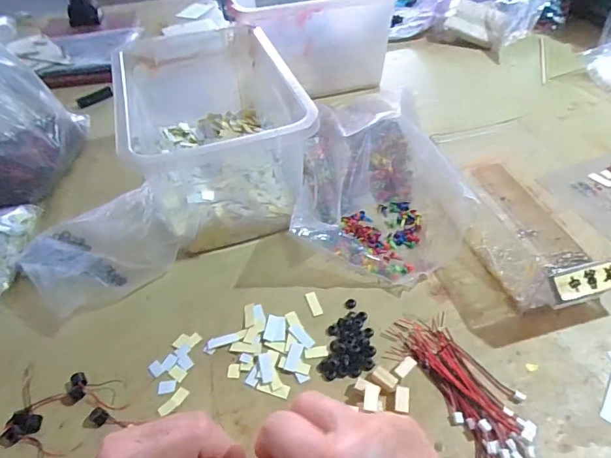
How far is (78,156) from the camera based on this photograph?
62.2 cm

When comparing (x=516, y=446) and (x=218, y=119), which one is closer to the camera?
(x=516, y=446)

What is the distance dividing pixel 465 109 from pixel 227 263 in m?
0.463

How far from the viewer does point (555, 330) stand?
40.1 cm

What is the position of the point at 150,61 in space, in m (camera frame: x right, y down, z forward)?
(-0.207, -0.225, 0.565)

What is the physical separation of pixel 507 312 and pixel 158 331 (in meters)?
0.343

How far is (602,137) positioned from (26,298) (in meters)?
0.782

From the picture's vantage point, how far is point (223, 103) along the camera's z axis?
2.149ft

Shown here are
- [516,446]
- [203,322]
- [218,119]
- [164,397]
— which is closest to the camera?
[516,446]

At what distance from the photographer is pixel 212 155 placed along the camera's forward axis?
0.567 m

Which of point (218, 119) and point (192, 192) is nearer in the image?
point (192, 192)

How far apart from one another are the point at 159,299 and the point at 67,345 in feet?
0.298

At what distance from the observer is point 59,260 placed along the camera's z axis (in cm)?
43.8

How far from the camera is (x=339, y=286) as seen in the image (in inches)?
17.46

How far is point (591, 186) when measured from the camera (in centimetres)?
53.7

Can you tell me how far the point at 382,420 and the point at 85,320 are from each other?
321 millimetres

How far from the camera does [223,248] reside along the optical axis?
0.487m

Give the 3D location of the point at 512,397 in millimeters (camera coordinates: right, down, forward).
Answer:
(174, 142, 355)

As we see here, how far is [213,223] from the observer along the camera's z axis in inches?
18.71

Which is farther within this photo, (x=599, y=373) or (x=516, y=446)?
(x=599, y=373)

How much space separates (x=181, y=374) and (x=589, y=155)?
0.591 meters

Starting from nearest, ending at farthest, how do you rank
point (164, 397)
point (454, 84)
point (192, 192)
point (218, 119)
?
point (164, 397)
point (192, 192)
point (218, 119)
point (454, 84)

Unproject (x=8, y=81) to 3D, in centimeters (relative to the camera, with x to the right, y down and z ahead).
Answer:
(-42.0, -20.9, 59.9)
